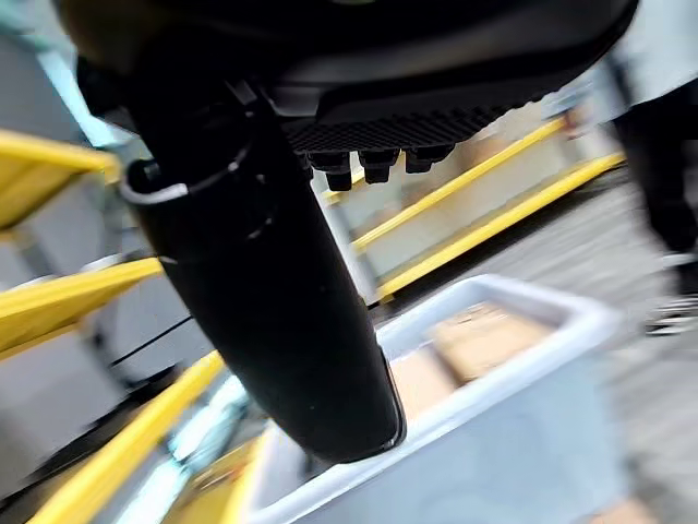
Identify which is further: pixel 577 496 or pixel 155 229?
pixel 577 496

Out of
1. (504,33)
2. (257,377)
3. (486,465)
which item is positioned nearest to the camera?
(504,33)

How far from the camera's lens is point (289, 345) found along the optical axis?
0.204 feet

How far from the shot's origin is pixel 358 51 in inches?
1.79

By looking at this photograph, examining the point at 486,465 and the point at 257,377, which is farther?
the point at 486,465

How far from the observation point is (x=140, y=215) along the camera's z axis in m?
0.051

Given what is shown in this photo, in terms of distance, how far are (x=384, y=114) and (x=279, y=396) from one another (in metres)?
0.058

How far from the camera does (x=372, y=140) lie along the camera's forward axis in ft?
0.231

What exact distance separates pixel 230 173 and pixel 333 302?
2.9cm

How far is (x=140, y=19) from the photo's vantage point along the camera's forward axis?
4.1cm

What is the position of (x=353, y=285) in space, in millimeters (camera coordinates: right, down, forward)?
(1, 3, 72)

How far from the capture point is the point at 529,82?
0.168 ft

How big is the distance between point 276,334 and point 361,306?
21 mm

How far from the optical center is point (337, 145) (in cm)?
7.2

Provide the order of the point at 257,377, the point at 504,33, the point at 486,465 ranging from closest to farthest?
the point at 504,33, the point at 257,377, the point at 486,465

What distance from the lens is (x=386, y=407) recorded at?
8.1 centimetres

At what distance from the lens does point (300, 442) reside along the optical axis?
3.08 inches

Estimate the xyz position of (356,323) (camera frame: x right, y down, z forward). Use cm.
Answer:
(0.2, 1.1, 6.9)

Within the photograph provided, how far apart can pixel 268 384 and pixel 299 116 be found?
0.167ft

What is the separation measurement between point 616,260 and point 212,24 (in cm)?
145.5

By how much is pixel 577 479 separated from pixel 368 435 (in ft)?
1.414

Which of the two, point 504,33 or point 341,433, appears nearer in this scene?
point 504,33

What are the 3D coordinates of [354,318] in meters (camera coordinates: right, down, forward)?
(0.002, 0.010, 0.069)
